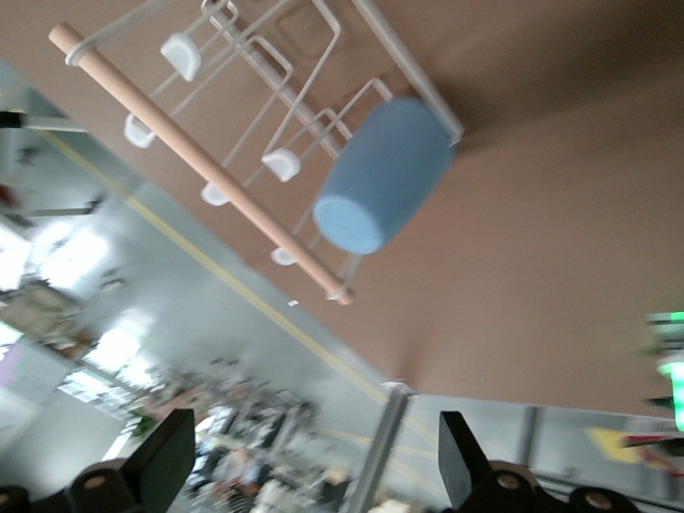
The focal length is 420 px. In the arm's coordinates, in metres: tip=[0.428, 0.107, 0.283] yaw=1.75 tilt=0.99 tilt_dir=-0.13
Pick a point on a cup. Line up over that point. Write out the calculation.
Cup: pixel (383, 176)
Where the gripper would land: (488, 44)
Offset right in the image ≈ -0.034 m
Offset up in the image ≈ -0.035 m
Image right, in the arm's axes = (cos(yaw), sin(yaw)) = (cos(1.75), sin(1.75)) = (-0.178, 0.984)
Image up, in the arm's axes = (-sin(yaw), cos(yaw)) = (-0.984, -0.178)
Move = offset right · image right + offset up · image up = -0.034 · (-0.178, 0.984) + (-0.035) · (-0.984, -0.178) = (0.040, -0.027) m
New position = tip + move = (0.428, 0.107) + (0.040, -0.027) = (0.468, 0.080) m
Distance to move = √(0.040² + (-0.027)²) = 0.048 m
Lined up before moving (within 0.02 m)? 0.048 ≥ 0.02, so no
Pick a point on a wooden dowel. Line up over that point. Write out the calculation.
Wooden dowel: pixel (192, 160)
Where the gripper would land: (488, 44)
Offset right in the image ≈ -0.147 m
Offset up in the image ≈ -0.019 m
Image right, in the arm's axes = (cos(yaw), sin(yaw)) = (cos(1.75), sin(1.75)) = (-0.178, 0.984)
Image up, in the arm's axes = (-sin(yaw), cos(yaw)) = (-0.984, -0.178)
Move = offset right · image right + offset up · image up = -0.147 · (-0.178, 0.984) + (-0.019) · (-0.984, -0.178) = (0.045, -0.141) m
New position = tip + move = (0.428, 0.107) + (0.045, -0.141) = (0.473, -0.034) m
Distance to move = √(0.045² + (-0.141)²) = 0.148 m
Lined up before moving (within 0.02 m)? 0.148 ≥ 0.02, so no
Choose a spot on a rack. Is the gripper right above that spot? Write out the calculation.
Rack: pixel (268, 66)
Where the gripper would land: (488, 44)
Offset right in the image ≈ -0.193 m
Offset up in the image ≈ -0.063 m
Image right, in the arm's axes = (cos(yaw), sin(yaw)) = (cos(1.75), sin(1.75)) = (-0.178, 0.984)
Image up, in the arm's axes = (-sin(yaw), cos(yaw)) = (-0.984, -0.178)
Move = offset right · image right + offset up · image up = -0.193 · (-0.178, 0.984) + (-0.063) · (-0.984, -0.178) = (0.096, -0.179) m
New position = tip + move = (0.428, 0.107) + (0.096, -0.179) = (0.524, -0.072) m
Distance to move = √(0.096² + (-0.179)²) = 0.203 m
Lined up (within 0.02 m)? 0.203 ≥ 0.02, so no
